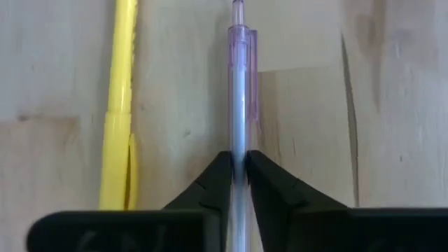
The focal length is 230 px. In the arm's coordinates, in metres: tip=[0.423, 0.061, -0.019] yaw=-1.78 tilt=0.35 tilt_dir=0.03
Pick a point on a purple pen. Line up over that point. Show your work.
Purple pen: at (239, 91)
Where the gripper would land: (245, 165)
Offset right in the picture ≈ -0.003 m
Offset up in the picture ≈ 0.033 m
Picture right, in the arm's axes = (cos(yaw), sin(yaw)) = (cos(-1.78), sin(-1.78)) = (-0.208, -0.978)
Picture up, in the arm's axes = (-sin(yaw), cos(yaw)) = (0.978, -0.208)
Move = offset right × picture right + offset up × picture up = -0.003 × (-0.208, -0.978) + 0.033 × (0.978, -0.208) = (0.033, -0.004) m
New position = tip + move = (0.423, 0.061) + (0.033, -0.004) = (0.456, 0.057) m
Length of the move = √(0.033² + (-0.004)²) = 0.033 m
Lined up to begin with (within 0.02 m)? 0.033 ≥ 0.02, so no
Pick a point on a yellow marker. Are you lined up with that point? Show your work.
Yellow marker: at (119, 127)
Where the gripper would land: (245, 165)
Offset right in the picture ≈ -0.054 m
Offset up in the picture ≈ 0.018 m
Picture right, in the arm's axes = (cos(yaw), sin(yaw)) = (cos(-1.78), sin(-1.78)) = (-0.208, -0.978)
Picture up, in the arm's axes = (-sin(yaw), cos(yaw)) = (0.978, -0.208)
Move = offset right × picture right + offset up × picture up = -0.054 × (-0.208, -0.978) + 0.018 × (0.978, -0.208) = (0.029, 0.049) m
New position = tip + move = (0.423, 0.061) + (0.029, 0.049) = (0.452, 0.110) m
Length of the move = √(0.029² + 0.049²) = 0.057 m
Lined up (within 0.02 m)? 0.057 ≥ 0.02, so no
